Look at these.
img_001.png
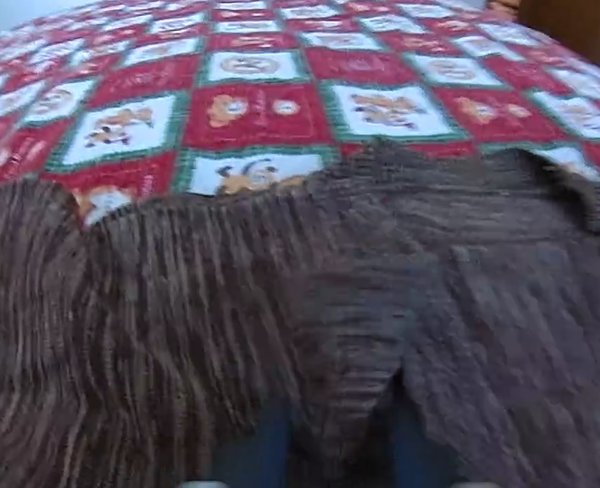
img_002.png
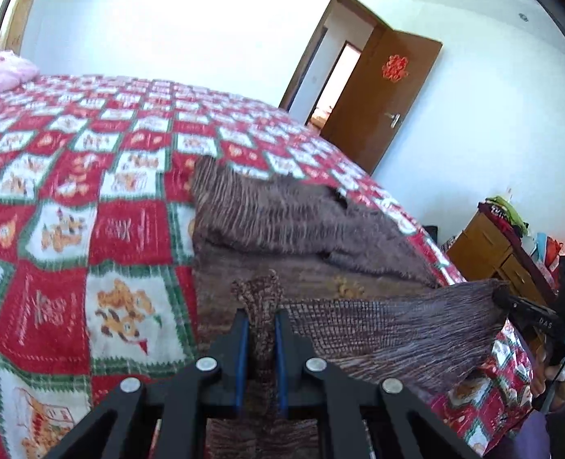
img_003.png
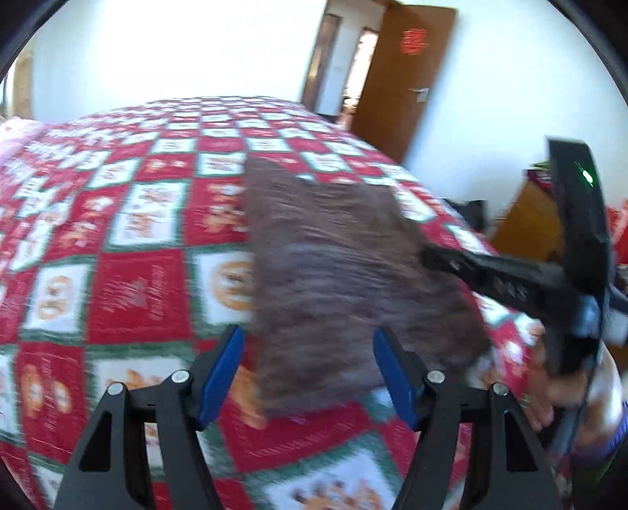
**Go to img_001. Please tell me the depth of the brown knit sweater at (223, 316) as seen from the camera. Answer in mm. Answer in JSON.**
{"result_mm": 147}

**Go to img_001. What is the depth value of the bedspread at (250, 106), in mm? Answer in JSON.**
{"result_mm": 302}

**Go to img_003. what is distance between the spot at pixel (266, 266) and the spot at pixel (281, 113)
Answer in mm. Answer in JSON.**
{"result_mm": 780}

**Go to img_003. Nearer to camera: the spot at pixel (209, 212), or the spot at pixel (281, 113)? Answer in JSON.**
{"result": "spot at pixel (209, 212)"}

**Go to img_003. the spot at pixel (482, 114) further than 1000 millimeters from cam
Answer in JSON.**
{"result": true}

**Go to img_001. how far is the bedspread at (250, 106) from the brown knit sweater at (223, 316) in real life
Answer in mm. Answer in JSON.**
{"result_mm": 200}

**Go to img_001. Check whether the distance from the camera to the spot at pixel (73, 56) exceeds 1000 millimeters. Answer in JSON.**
{"result": false}

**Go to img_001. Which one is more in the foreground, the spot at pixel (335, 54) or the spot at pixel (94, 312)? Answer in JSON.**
{"result": "spot at pixel (94, 312)"}

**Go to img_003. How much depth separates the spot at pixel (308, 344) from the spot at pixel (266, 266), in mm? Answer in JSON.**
{"result_mm": 26}

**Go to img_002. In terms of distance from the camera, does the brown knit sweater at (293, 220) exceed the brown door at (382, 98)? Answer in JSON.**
{"result": false}

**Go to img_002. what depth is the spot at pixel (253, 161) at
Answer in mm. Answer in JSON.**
{"result_mm": 479}

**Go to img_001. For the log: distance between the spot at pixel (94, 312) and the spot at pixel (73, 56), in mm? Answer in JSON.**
{"result_mm": 518}

